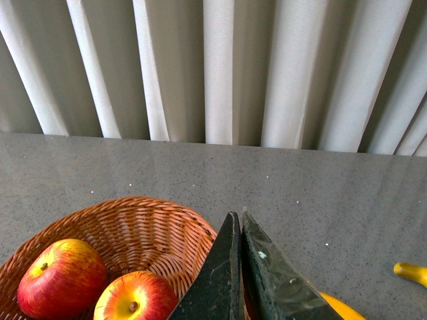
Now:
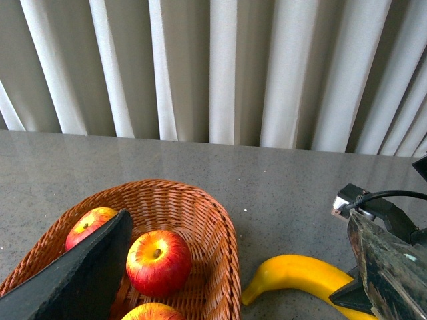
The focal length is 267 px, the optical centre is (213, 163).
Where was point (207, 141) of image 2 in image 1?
[202, 141]
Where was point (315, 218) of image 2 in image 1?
[328, 237]
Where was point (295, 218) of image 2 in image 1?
[305, 237]
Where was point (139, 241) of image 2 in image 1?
[110, 291]
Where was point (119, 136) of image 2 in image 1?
[104, 136]
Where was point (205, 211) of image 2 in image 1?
[196, 237]
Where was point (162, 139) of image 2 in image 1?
[152, 138]
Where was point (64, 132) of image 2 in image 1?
[43, 132]
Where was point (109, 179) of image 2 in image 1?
[89, 189]
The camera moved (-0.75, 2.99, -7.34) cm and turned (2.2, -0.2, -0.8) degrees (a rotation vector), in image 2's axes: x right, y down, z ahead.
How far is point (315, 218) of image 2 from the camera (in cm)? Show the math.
Match in image 1: (328, 237)
Lens distortion: small
Corrected for the turn = (328, 237) rotated by (-2.2, 0.2, 0.8) degrees = (329, 250)
Disparity in y = 250 - 218 = 32 px
Pixels from centre = 250 - 163 = 87 px
Depth = (focal length · move down - pixels from centre · move ahead) / disparity = (267 · 2.99 - 87 · (-7.34)) / 32 = (798.33 - (-638.58)) / 32 = 1436.91 / 32 = 44.9 cm
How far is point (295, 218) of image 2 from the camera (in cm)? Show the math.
Match in image 1: (305, 237)
Lens distortion: small
Corrected for the turn = (305, 237) rotated by (-2.2, 0.2, 0.8) degrees = (306, 250)
Disparity in y = 250 - 218 = 32 px
Pixels from centre = 250 - 163 = 87 px
Depth = (focal length · move down - pixels from centre · move ahead) / disparity = (267 · 2.99 - 87 · (-7.34)) / 32 = (798.33 - (-638.58)) / 32 = 1436.91 / 32 = 44.9 cm
